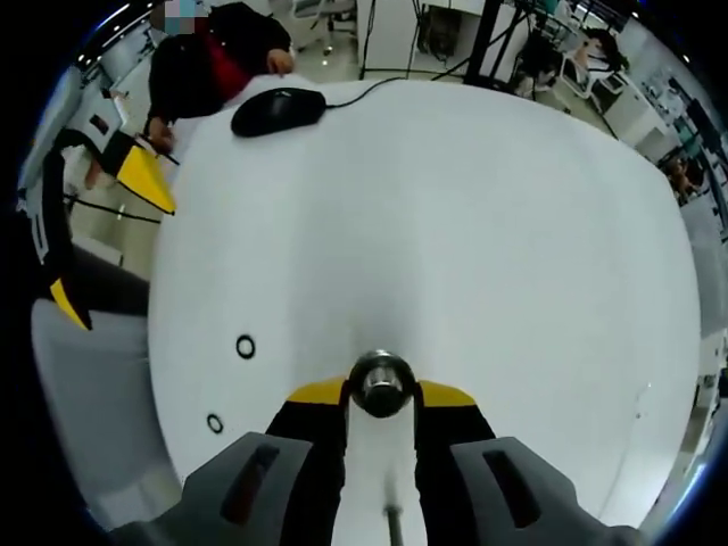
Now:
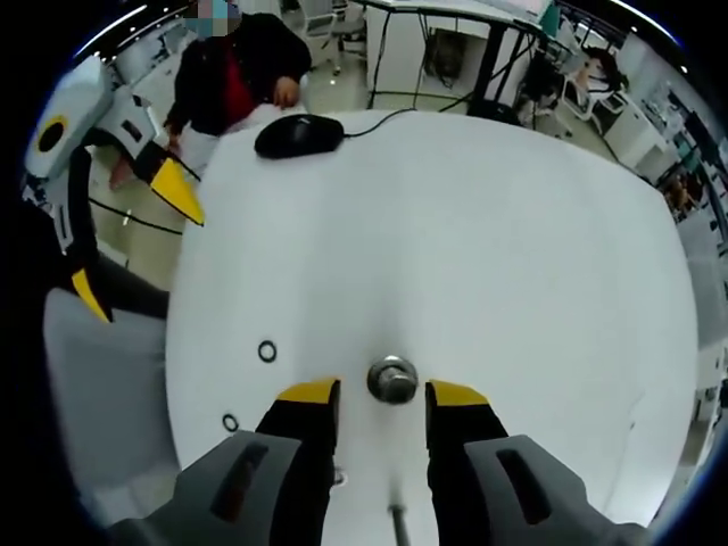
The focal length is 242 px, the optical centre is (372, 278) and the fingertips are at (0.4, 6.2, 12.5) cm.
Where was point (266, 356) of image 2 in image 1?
[244, 352]
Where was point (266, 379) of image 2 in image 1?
[246, 376]
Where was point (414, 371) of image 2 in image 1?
[406, 367]
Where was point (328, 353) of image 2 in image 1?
[311, 348]
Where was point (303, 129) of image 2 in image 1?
[283, 102]
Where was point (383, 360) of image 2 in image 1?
[371, 356]
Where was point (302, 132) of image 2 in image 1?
[281, 106]
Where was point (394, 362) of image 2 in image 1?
[383, 359]
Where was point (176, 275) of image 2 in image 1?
[155, 269]
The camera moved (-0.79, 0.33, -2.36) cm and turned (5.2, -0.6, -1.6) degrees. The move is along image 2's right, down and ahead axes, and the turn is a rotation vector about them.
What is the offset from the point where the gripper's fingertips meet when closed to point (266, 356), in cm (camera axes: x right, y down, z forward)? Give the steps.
Same point in image 1: (244, 352)
Lens distortion: too large to triangulate
Depth by eye: about 18.2 cm
Right of the camera: about -9.0 cm
Down from the camera: about 6.5 cm
Offset = (right, down, depth) - fingertips = (-9.0, 6.5, 18.2) - (0.4, 6.2, 12.5) = (-9.4, 0.3, 5.7) cm
Is that point where the fingertips would close? no
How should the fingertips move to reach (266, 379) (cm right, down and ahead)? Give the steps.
Same point in image 1: (246, 376)
Lens distortion: too large to triangulate
Depth by eye: about 17.6 cm
Right of the camera: about -8.9 cm
Down from the camera: about 8.4 cm
Offset = (right, down, depth) - fingertips = (-8.9, 8.4, 17.6) - (0.4, 6.2, 12.5) = (-9.3, 2.2, 5.1) cm
Is that point where the fingertips would close? no
